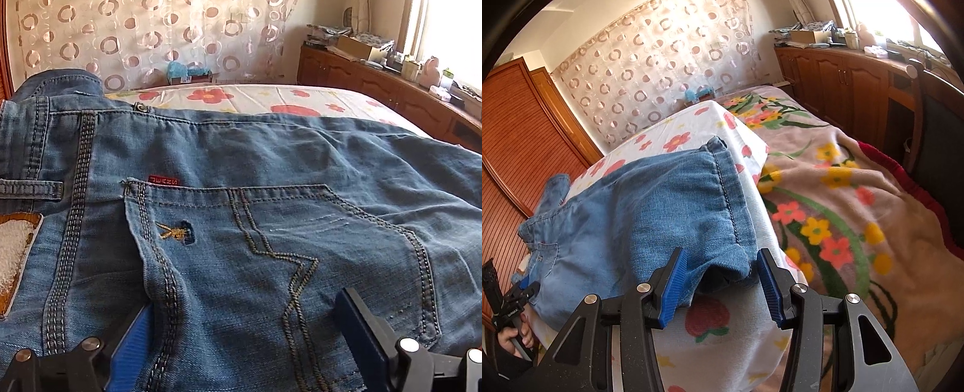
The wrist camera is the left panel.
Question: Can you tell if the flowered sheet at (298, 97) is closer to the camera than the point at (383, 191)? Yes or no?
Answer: no

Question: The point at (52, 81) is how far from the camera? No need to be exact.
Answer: approximately 11 inches

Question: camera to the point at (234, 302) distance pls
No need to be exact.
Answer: approximately 4 inches

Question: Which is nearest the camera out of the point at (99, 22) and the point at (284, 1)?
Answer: the point at (99, 22)

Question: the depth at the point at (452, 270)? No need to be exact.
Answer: approximately 4 inches

